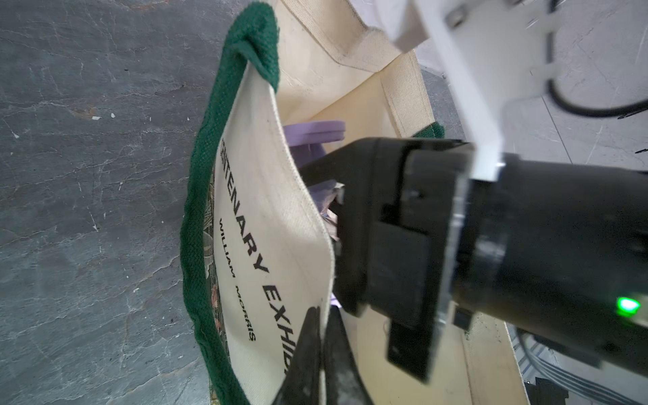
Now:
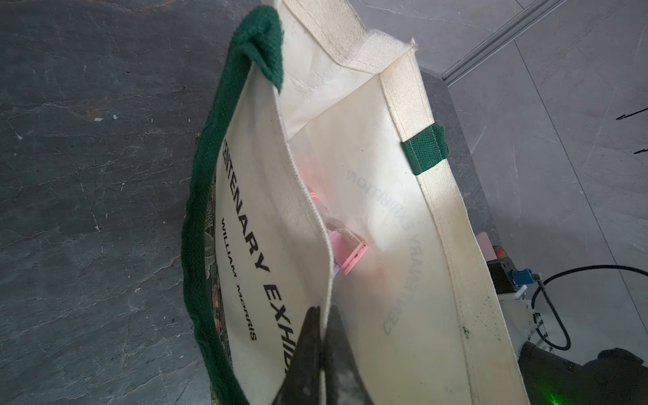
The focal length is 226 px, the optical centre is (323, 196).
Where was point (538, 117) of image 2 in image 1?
[539, 116]
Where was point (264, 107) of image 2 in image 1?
[260, 106]
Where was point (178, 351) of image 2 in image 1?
[177, 352]
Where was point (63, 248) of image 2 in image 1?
[60, 248]
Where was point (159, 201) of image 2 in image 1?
[158, 200]
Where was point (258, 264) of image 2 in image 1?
[257, 265]
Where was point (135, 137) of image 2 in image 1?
[133, 135]
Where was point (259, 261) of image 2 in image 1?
[258, 262]
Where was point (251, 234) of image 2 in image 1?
[249, 235]
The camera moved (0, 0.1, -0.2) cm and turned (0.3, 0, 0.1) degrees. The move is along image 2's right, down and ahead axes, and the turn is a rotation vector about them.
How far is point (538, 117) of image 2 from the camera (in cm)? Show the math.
Same point in image 1: (539, 116)
Lens distortion: small
Without the rotation = (539, 116) rotated by (-0.3, 0, -0.1) degrees = (538, 117)
Disparity in x = 538 − 538 = 0 px, too small to triangulate
Estimated depth ≈ 60.4 cm
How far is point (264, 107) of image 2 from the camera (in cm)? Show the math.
Same point in image 1: (260, 106)
Lens distortion: small
Without the rotation = (260, 106) rotated by (-0.3, 0, -0.1) degrees = (260, 107)
Disparity in x = 260 − 264 = -4 px, too small to triangulate
Estimated depth ≈ 8.6 cm
